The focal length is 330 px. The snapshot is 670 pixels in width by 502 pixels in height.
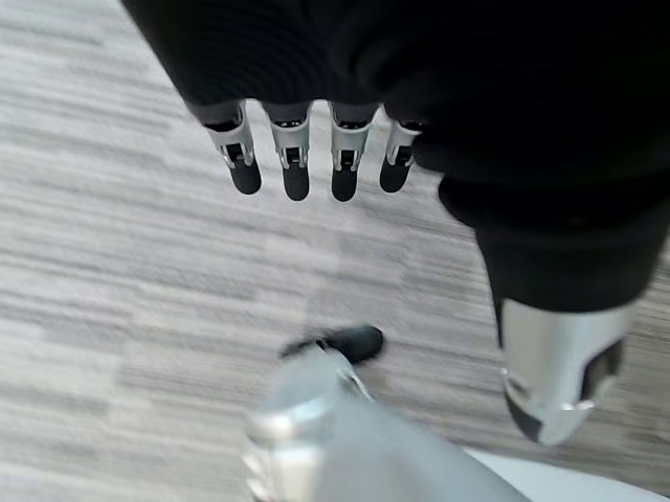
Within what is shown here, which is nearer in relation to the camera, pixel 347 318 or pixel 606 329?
pixel 606 329

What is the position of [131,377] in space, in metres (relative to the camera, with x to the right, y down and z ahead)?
(-0.353, 0.180, 0.551)

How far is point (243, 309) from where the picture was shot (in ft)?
1.894

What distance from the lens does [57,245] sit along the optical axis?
0.578m

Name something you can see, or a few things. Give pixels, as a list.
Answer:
- floor [106, 261]

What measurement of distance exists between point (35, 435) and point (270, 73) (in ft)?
2.423

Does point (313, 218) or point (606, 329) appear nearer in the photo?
point (606, 329)

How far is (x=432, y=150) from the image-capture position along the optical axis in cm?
7.2

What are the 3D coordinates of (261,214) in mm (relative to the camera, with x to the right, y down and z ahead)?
(-150, -102, 605)

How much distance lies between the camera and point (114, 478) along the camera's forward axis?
1.730ft

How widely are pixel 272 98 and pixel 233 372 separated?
55.1 cm

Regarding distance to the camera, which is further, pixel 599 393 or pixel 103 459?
pixel 103 459

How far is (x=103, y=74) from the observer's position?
2.073 ft

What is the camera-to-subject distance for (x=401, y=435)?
0.216 meters

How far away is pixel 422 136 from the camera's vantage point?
0.073m

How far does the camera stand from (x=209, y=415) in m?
0.547

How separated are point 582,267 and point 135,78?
81.1 centimetres

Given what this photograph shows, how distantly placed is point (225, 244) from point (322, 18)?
0.572 m
